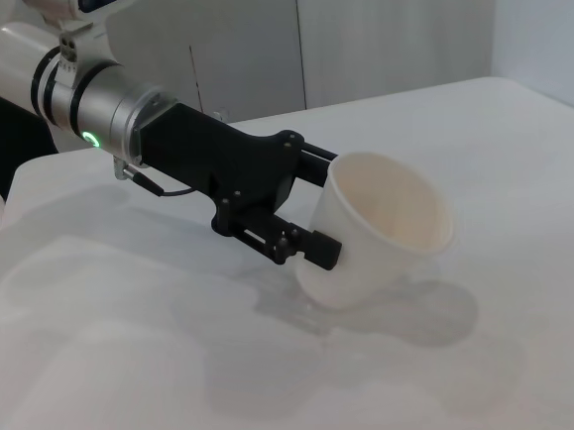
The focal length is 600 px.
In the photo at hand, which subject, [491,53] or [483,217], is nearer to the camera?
[483,217]

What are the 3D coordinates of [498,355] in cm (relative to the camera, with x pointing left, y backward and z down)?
(-12.5, -35.8, 8.3)

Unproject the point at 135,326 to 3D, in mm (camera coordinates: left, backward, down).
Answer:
(102, -403, 75)

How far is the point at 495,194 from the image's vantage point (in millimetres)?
526

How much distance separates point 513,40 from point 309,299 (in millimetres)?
501

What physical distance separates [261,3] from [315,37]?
201 mm

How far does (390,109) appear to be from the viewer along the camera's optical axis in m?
0.726

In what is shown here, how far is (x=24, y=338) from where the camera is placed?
400 millimetres

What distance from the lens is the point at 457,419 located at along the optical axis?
0.319 meters

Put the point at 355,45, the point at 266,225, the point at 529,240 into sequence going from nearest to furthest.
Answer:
the point at 266,225, the point at 529,240, the point at 355,45

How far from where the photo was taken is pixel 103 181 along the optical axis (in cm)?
60.2

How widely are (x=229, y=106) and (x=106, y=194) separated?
1.365m

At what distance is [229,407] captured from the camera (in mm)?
336

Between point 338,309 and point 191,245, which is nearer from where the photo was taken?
point 338,309

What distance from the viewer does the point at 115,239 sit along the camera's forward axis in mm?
503

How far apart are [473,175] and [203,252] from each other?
261 millimetres

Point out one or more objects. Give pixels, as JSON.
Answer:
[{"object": "cup", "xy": [379, 230]}]

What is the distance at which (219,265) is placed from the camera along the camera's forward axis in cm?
46.0
